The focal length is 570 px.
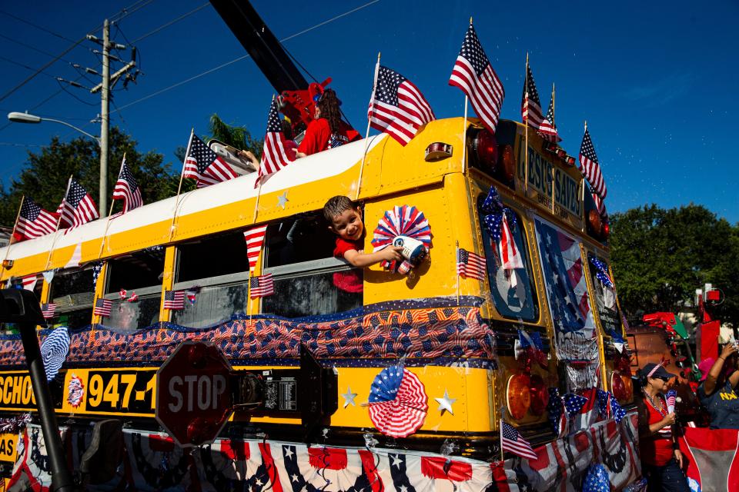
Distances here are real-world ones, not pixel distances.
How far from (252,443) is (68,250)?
3.24 meters

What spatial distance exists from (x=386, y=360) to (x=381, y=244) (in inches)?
25.0

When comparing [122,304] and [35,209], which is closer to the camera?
[122,304]

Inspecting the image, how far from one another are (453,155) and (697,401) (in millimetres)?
5756

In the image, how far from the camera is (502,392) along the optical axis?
2793 mm

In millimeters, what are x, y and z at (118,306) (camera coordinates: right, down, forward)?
(-2074, 500, 4707)

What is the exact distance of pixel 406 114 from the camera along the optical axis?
3359mm

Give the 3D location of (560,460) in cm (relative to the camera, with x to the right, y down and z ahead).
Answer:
(106, 119, 314)

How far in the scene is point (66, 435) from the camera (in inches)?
181

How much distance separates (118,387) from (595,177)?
13.8 feet

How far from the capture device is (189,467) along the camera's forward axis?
11.7 feet

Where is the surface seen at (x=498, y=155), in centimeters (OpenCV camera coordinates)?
(76, -54, 337)

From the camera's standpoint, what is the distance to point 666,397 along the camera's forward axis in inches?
198

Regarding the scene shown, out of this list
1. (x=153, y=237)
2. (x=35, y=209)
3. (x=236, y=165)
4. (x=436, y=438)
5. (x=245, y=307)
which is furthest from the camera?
(x=35, y=209)

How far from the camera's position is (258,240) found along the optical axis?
3.74m

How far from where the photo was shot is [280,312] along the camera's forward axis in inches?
140

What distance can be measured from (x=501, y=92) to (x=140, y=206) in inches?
157

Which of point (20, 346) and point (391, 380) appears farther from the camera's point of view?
point (20, 346)

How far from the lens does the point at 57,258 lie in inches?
219

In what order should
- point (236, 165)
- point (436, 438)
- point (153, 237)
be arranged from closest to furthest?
point (436, 438) < point (153, 237) < point (236, 165)

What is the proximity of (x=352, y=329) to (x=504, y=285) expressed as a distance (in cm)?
90

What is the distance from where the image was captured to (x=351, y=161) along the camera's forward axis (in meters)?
3.53

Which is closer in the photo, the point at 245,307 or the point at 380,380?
the point at 380,380
